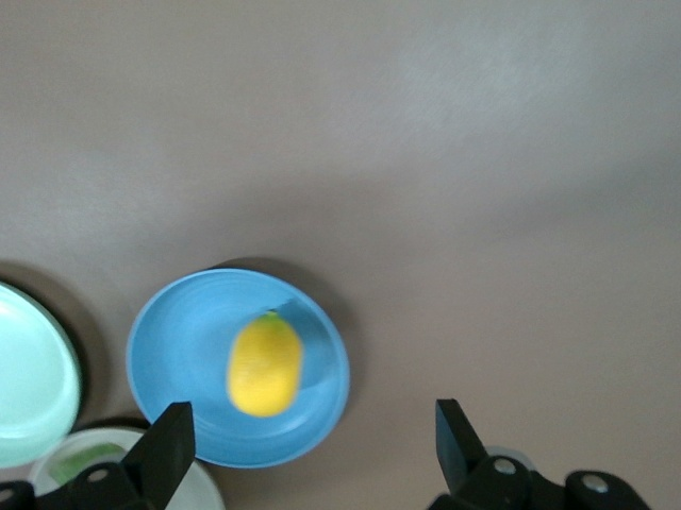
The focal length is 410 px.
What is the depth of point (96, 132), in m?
0.357
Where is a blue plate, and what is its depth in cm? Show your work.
Position in the image: (185, 329)
Edges: (152, 298), (327, 434)
Size in the image = √((327 − 152)² + (434 − 298)²) = 222 px
Real size ≈ 20.3 cm
Distance from the camera = focal length × real size ÷ size in the image = 410 × 20.3 ÷ 222 = 37.5 cm
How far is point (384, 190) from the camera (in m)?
0.354
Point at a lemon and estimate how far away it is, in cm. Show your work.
Position in the image: (266, 360)
Edges: (254, 416), (277, 313)
Size in the image = √((277 − 254)² + (416 − 313)²) = 106 px
Real size ≈ 8.6 cm
Distance from the camera = focal length × real size ÷ size in the image = 410 × 8.6 ÷ 106 = 33.3 cm
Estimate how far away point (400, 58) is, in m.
0.328
